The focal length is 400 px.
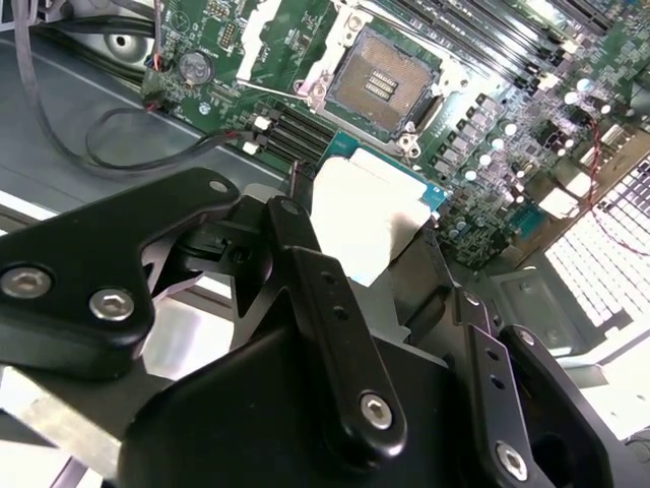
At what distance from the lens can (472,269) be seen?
1.159ft

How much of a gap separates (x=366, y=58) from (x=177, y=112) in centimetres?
13.7

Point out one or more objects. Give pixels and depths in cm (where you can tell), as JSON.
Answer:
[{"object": "cpu", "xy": [366, 208], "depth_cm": 14.7}, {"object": "loose black cable", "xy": [152, 164]}]

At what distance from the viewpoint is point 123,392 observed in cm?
6.2

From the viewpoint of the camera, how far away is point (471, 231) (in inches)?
13.07

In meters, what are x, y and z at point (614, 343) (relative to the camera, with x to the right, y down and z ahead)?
(0.156, 0.054, 0.212)

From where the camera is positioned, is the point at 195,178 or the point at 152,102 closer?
the point at 195,178

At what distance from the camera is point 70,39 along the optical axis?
27.5 centimetres

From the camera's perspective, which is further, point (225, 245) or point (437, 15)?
point (437, 15)

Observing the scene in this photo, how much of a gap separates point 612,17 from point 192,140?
27.8cm

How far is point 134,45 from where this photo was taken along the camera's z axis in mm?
275

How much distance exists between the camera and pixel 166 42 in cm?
26.0

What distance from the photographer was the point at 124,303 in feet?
0.213

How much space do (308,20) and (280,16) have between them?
0.057ft

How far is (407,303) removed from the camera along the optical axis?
0.453 ft

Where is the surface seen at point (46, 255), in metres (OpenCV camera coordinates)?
(-0.046, 0.002, 0.066)

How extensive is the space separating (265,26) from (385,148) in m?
0.114

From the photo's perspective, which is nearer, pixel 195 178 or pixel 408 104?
pixel 195 178
